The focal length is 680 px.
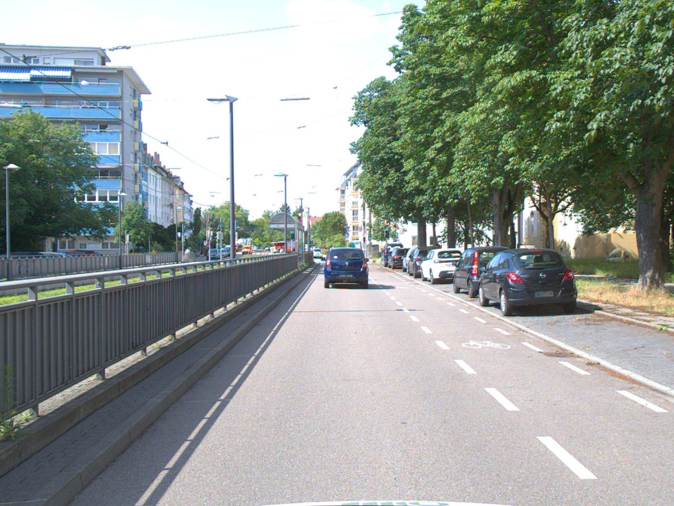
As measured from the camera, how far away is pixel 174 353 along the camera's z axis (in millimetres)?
8499

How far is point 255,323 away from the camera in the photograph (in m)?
13.1

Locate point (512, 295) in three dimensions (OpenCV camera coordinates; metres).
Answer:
(4.01, 0.93, 15.40)

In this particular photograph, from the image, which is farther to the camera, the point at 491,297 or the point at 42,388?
the point at 491,297

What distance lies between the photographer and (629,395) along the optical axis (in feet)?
23.9

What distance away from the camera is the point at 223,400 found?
681 cm

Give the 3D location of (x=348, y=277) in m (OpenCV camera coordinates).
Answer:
(0.43, 0.86, 24.81)

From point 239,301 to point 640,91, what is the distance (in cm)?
911

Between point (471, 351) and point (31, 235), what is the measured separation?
53.9 meters

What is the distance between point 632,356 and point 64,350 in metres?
7.72

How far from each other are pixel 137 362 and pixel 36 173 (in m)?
50.8

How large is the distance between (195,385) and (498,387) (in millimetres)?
3378

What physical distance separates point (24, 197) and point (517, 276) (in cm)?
4672

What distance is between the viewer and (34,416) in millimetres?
5033

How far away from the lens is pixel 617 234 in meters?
54.7

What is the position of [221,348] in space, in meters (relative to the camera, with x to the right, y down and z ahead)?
(-1.60, 1.27, 9.50)

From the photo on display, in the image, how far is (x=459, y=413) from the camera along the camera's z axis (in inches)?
253

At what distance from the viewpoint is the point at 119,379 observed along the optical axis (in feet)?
21.5

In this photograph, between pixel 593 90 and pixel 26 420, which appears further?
pixel 593 90

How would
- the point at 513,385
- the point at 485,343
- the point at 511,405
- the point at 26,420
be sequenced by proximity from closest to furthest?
1. the point at 26,420
2. the point at 511,405
3. the point at 513,385
4. the point at 485,343

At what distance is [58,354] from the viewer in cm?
538

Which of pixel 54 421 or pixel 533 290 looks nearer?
pixel 54 421

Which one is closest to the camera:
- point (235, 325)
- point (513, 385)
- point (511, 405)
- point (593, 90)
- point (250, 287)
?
point (511, 405)
